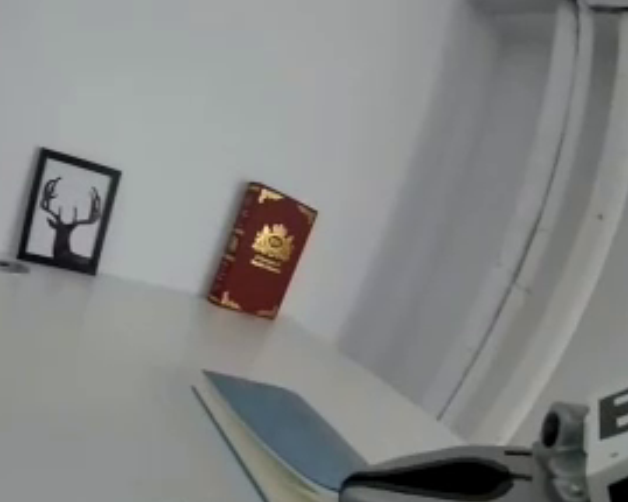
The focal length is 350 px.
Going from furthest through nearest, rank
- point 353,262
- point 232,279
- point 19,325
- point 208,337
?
point 353,262 → point 232,279 → point 208,337 → point 19,325

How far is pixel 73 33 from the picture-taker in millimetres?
482

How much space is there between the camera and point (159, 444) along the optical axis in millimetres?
216

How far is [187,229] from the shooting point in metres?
0.697

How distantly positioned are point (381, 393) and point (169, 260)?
48.3 cm

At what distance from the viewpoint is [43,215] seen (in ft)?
1.594

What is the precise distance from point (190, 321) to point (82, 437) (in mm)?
368

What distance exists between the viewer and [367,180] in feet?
3.320

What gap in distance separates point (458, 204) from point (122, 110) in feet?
3.676

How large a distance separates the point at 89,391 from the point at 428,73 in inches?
47.24

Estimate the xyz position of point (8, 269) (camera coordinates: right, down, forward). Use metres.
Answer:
(-0.445, 0.007, 0.396)

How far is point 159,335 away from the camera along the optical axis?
1.395ft

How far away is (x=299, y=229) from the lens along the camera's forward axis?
32.90 inches

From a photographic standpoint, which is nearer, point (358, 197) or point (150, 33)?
point (150, 33)

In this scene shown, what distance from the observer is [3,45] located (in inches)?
15.92

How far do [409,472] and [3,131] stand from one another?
68.5 cm

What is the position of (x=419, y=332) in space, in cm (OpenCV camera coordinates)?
(36.7, 26.5, 126.7)

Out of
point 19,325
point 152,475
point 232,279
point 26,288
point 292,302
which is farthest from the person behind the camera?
point 292,302

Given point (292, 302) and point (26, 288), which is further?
point (292, 302)

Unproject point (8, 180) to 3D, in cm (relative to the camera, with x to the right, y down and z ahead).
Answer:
(-48.2, -14.9, 44.4)

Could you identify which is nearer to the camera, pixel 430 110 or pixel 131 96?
pixel 131 96

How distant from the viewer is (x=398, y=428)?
1.635 feet

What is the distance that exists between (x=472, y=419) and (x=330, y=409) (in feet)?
2.149
